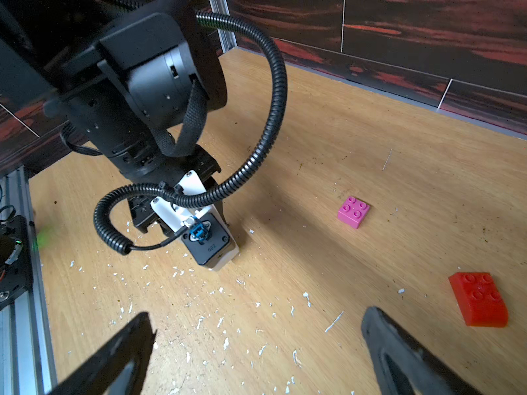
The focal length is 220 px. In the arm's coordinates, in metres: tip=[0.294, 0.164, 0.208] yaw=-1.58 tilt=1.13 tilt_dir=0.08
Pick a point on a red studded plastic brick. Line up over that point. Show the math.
Red studded plastic brick: at (484, 309)
Where the gripper would land: (286, 357)
Offset right in the picture ≈ 0.203 m
Offset up in the picture ≈ 0.035 m
Picture right, in the arm's axes = (cos(yaw), sin(yaw)) = (cos(-1.58), sin(-1.58)) = (-0.009, -1.000)
Picture up, in the arm's axes = (-sin(yaw), cos(yaw)) = (1.000, -0.009)
Move = offset right × picture right + offset up × picture up = 0.203 × (-0.009, -1.000) + 0.035 × (1.000, -0.009) = (0.033, -0.203) m
Target = tip + move = (0.294, 0.164) + (0.033, -0.203) = (0.327, -0.039) m
Distance to move = √(0.033² + (-0.203)²) = 0.206 m
Lined up to begin with (within 0.02 m)? 0.206 ≥ 0.02, so no
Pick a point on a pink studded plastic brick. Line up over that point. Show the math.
Pink studded plastic brick: at (352, 213)
Where the gripper would land: (286, 357)
Offset right in the picture ≈ 0.107 m
Offset up in the picture ≈ 0.155 m
Picture right, in the arm's axes = (cos(yaw), sin(yaw)) = (cos(-1.58), sin(-1.58)) = (-0.009, -1.000)
Picture up, in the arm's axes = (-sin(yaw), cos(yaw)) = (1.000, -0.009)
Move = offset right × picture right + offset up × picture up = 0.107 × (-0.009, -1.000) + 0.155 × (1.000, -0.009) = (0.154, -0.108) m
Target = tip + move = (0.294, 0.164) + (0.154, -0.108) = (0.448, 0.056) m
Distance to move = √(0.154² + (-0.108)²) = 0.188 m
Lined up to begin with (within 0.02 m)? 0.188 ≥ 0.02, so no
